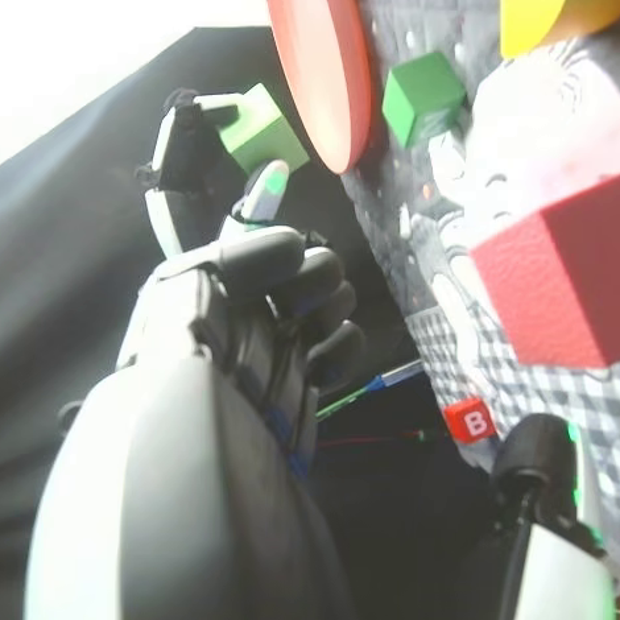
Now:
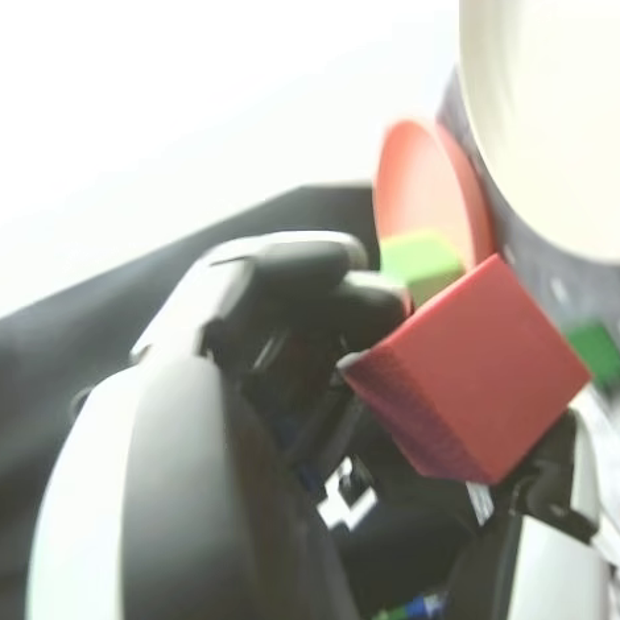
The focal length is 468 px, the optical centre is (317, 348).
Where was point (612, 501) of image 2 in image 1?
[446, 303]
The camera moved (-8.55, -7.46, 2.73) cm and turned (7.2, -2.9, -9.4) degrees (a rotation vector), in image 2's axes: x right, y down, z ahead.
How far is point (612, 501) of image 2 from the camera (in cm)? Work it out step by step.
Same point in image 1: (446, 303)
Lens distortion: too large to triangulate
Depth ≈ 28.7 cm
